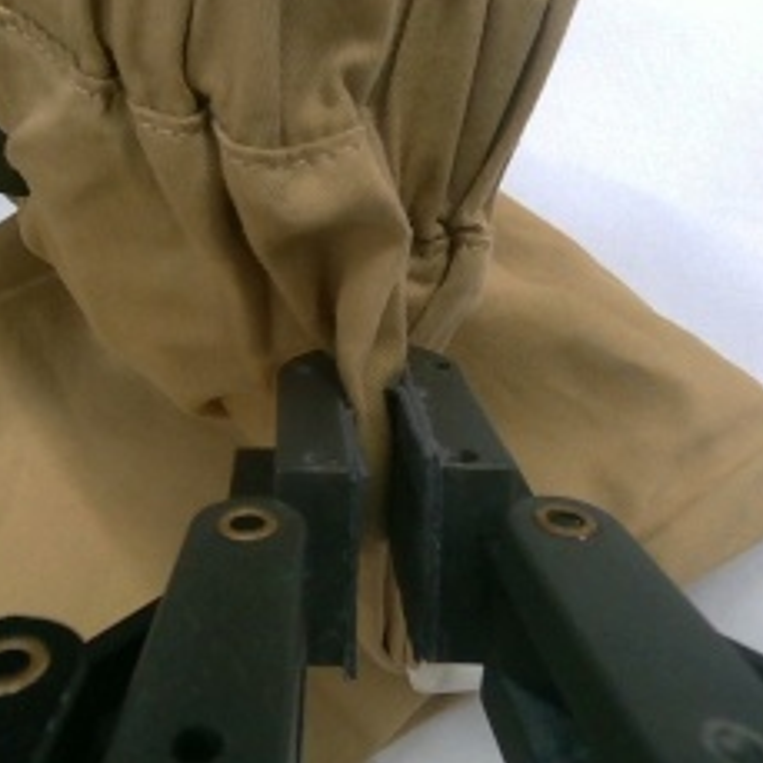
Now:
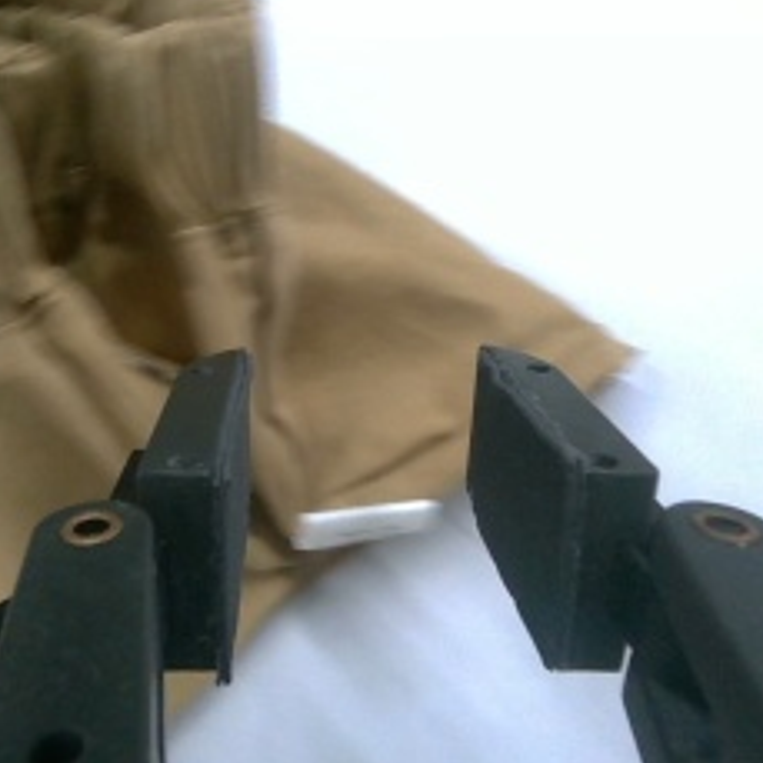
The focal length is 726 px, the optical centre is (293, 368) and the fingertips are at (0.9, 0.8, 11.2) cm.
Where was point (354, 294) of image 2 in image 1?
[493, 337]
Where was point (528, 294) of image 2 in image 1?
[722, 371]
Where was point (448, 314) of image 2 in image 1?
[613, 381]
